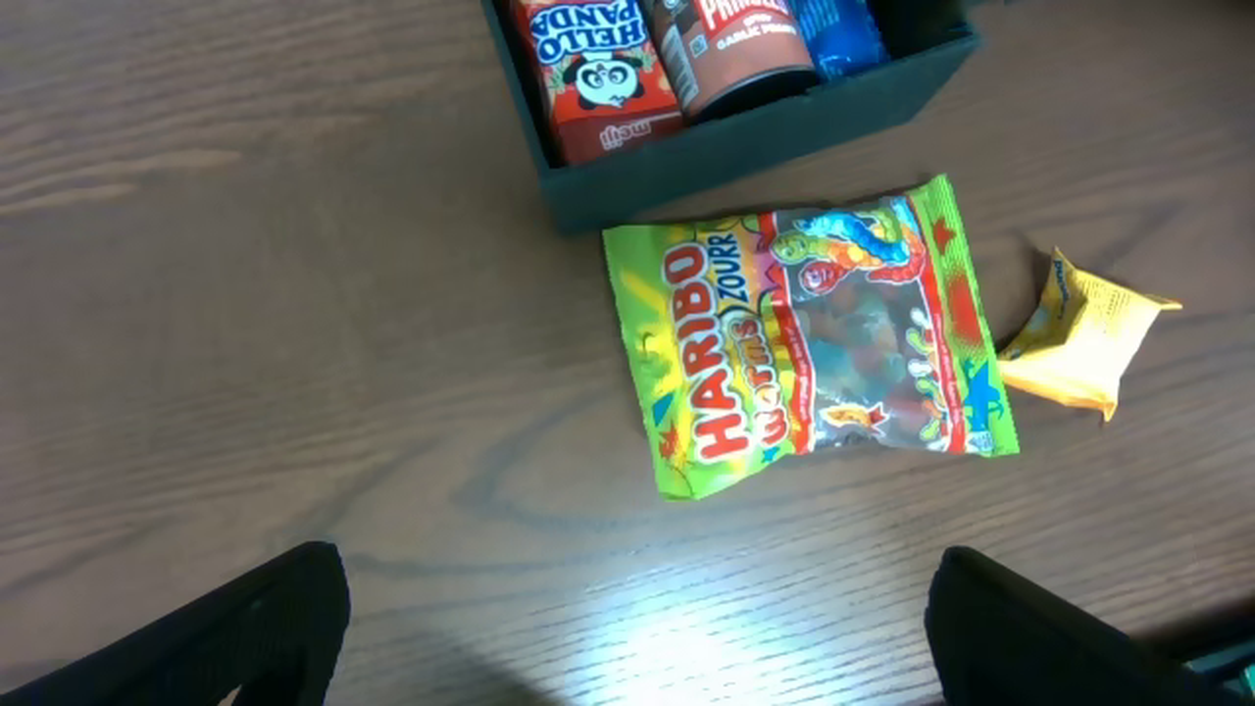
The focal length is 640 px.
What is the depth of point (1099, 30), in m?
0.353
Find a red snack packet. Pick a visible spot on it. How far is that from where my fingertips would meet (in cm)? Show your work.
Where the fingertips would meet: at (627, 579), depth ≈ 9.5 cm
Red snack packet: at (612, 104), depth ≈ 29.6 cm
Forward = object depth − fingertip depth = 29.6 − 9.5 = 20.1 cm
Right of the fingertips ≈ -0.9 cm
Down from the fingertips ≈ -14.9 cm
Distance = √(forward² + right² + down²) = √(20.1² + (-0.9)² + (-14.9)²) = 25.0 cm
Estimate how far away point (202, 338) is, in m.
0.338
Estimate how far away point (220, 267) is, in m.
0.342
